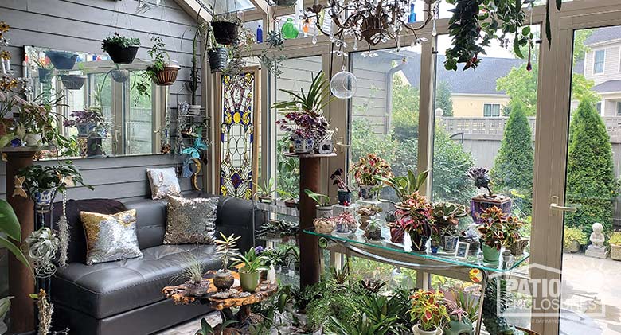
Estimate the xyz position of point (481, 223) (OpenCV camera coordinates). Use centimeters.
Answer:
(105, 34, 307)

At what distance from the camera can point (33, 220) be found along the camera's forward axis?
3.41 meters

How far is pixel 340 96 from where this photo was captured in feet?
10.4

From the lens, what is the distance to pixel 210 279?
329 cm

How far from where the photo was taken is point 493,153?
10.8ft

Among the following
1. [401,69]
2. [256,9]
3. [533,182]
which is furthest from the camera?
[256,9]

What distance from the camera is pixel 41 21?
3.89m

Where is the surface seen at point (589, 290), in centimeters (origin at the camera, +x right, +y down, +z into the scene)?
(168, 74, 301)

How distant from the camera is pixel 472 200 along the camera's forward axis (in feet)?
10.2

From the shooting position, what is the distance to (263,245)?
15.0ft

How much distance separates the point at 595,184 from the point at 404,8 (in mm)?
1551

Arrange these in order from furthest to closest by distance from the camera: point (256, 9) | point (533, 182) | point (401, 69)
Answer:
1. point (256, 9)
2. point (401, 69)
3. point (533, 182)

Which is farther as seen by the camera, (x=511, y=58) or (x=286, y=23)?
(x=286, y=23)

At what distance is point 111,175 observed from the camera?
439cm

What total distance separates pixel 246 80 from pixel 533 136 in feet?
8.80

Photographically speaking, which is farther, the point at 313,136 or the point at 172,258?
the point at 172,258

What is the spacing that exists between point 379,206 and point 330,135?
66 cm

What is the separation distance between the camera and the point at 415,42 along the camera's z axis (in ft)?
7.80

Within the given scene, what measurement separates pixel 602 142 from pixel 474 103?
80 centimetres

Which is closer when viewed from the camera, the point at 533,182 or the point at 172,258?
the point at 533,182

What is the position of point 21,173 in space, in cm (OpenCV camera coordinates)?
(-191, 4, 330)

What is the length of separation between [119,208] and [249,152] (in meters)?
1.28

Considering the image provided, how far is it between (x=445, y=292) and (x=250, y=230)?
1785 mm
